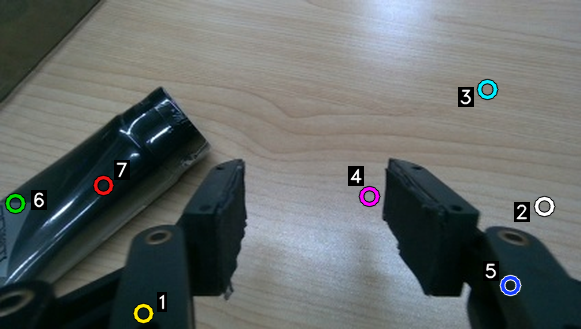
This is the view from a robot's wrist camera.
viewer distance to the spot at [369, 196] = 5.7 inches
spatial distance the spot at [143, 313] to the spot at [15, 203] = 4.8 inches
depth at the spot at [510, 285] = 2.1 inches
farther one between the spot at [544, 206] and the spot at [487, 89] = the spot at [487, 89]
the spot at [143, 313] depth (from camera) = 1.9 inches
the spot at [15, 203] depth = 4.9 inches
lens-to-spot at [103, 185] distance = 5.0 inches
